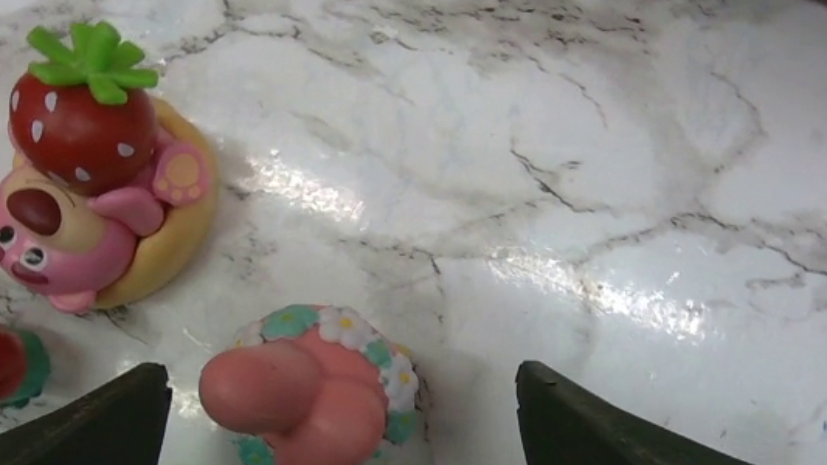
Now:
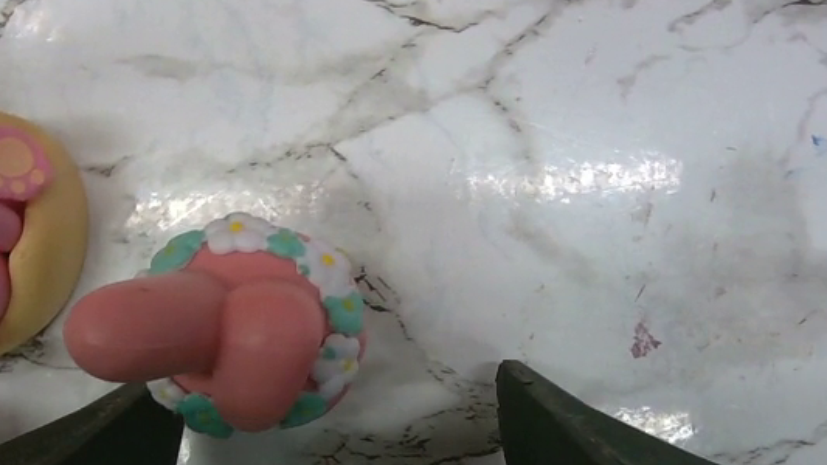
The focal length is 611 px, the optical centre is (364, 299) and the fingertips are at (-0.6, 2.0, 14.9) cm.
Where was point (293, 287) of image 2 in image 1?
[372, 394]
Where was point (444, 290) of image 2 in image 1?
[471, 414]
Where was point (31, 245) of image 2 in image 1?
[163, 240]
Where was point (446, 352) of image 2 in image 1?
[451, 463]
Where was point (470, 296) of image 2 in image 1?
[491, 428]
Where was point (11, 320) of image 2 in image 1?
[118, 288]
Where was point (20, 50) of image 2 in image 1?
[215, 67]
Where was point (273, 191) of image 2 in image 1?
[369, 272]
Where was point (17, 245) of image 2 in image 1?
[153, 236]
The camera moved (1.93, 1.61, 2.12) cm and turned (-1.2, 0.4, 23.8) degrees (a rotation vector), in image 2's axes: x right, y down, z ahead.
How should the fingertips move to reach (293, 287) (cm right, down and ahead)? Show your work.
Same point in image 1: (372, 394)
Lens distortion: small
Corrected for the turn = (372, 394) rotated by (1.2, -0.4, -23.8) degrees = (403, 371)
Parallax in x = 403 - 293 = 110 px
Pixels from centre = 403 - 364 = 39 px
Depth = (focal length * move right - pixels from centre * move ahead) / parallax = (611 * 1.93 - 39 * 2.12) / 110 = (1179.23 - 82.68) / 110 = 1096.55 / 110 = 10.0 cm
Right of the camera = (x - centre x) * depth / focal length = (293 - 364) * 10.0 / 611 = -1.2 cm
Down from the camera = (y - centre y) * depth / focal length = (287 - 299) * 10.0 / 611 = -0.2 cm
From the fingertips = (right, down, depth) - fingertips = (-1.2, -0.2, 10.0) - (-0.6, 2.0, 14.9) = (-0.6, -2.2, -4.9) cm
Is that point where the fingertips would close? no
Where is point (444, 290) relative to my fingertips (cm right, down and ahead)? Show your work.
Same point in image 1: (471, 414)
Lens distortion: small
Corrected for the turn = (471, 414) rotated by (1.2, -0.4, -23.8) degrees = (501, 349)
Parallax in y = 349 - 290 = 59 px
Pixels from centre = 349 - 299 = 50 px
Depth = (focal length * move down - pixels from centre * move ahead) / parallax = (611 * 1.61 - 50 * 2.12) / 59 = (983.71 - 106) / 59 = 877.71 / 59 = 14.9 cm
Right of the camera = (x - centre x) * depth / focal length = (444 - 364) * 14.9 / 611 = 2.0 cm
Down from the camera = (y - centre y) * depth / focal length = (290 - 299) * 14.9 / 611 = -0.2 cm
From the fingertips = (right, down, depth) - fingertips = (2.0, -0.2, 14.9) - (-0.6, 2.0, 14.9) = (2.6, -2.2, 0.0) cm
Is that point where the fingertips would close? no
